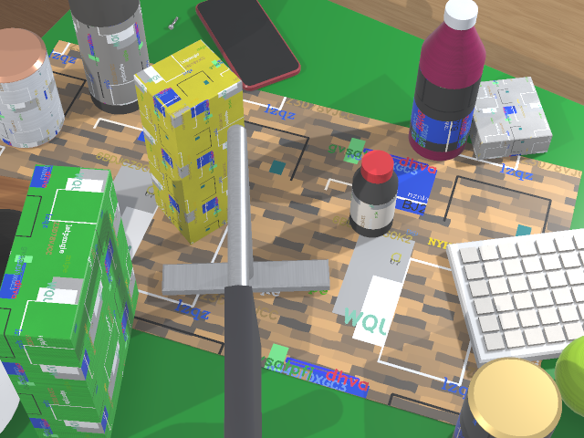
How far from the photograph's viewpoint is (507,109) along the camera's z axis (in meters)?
1.091

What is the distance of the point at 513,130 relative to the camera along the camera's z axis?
107.5 cm

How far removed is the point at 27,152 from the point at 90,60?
0.397ft

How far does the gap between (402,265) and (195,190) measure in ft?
0.710

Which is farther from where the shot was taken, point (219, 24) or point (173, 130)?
point (219, 24)

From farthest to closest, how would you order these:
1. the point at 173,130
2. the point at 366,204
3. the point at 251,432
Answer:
the point at 366,204 → the point at 173,130 → the point at 251,432

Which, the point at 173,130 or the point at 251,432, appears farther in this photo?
the point at 173,130

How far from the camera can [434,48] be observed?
0.980 metres

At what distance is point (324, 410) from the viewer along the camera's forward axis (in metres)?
0.928

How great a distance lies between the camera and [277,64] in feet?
3.789

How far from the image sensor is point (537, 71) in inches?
58.08

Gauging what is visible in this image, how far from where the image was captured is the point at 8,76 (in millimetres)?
1007

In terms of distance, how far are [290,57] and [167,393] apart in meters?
0.420

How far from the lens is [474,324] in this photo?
0.961m

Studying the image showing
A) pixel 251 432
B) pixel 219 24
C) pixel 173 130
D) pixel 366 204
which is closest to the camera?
pixel 251 432

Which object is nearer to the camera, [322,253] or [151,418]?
[151,418]

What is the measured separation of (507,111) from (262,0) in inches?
12.95

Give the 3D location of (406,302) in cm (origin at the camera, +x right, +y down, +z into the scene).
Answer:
(10.9, 8.0, 99.1)

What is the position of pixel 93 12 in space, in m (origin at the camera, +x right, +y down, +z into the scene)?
(-0.191, -0.199, 1.000)

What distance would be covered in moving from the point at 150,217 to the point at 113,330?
18.3 centimetres

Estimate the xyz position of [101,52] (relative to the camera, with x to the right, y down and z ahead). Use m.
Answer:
(-0.191, -0.168, 1.045)

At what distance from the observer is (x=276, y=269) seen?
997mm

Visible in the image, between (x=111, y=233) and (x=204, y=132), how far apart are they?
0.126 meters
